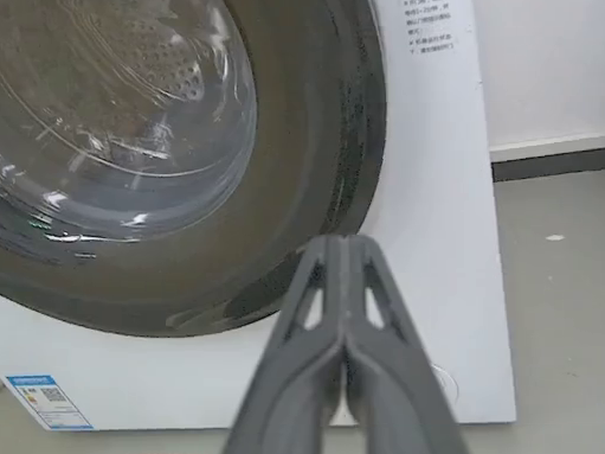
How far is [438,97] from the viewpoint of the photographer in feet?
1.330

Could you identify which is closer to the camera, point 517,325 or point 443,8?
point 443,8

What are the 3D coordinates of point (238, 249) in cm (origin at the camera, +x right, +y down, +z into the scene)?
(-5.3, 1.8, 48.5)

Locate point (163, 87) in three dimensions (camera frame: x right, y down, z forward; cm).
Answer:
(-11.7, -11.8, 49.5)

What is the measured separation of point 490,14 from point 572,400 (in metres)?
0.545

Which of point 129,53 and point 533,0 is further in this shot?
point 533,0

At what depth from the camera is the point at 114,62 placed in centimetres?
49.0

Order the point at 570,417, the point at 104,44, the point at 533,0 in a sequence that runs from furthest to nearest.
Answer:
the point at 533,0 → the point at 570,417 → the point at 104,44

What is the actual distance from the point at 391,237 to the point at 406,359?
1.356 feet

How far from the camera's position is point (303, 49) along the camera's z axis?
1.208ft

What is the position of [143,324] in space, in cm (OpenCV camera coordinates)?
(-15.0, 9.1, 55.9)

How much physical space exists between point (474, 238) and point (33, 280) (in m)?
0.405

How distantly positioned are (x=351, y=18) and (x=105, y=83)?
0.841ft

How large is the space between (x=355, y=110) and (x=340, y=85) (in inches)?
0.75

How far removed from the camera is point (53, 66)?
504 mm

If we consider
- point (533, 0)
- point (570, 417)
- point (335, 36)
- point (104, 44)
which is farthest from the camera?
point (533, 0)

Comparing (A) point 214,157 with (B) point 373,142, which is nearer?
(B) point 373,142

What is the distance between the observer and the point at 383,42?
0.361 metres

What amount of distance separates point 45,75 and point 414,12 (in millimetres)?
323

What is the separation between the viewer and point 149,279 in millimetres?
529

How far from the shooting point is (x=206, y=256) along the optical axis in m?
0.499

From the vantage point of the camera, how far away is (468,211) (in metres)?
0.459

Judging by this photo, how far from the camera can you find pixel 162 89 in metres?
0.496
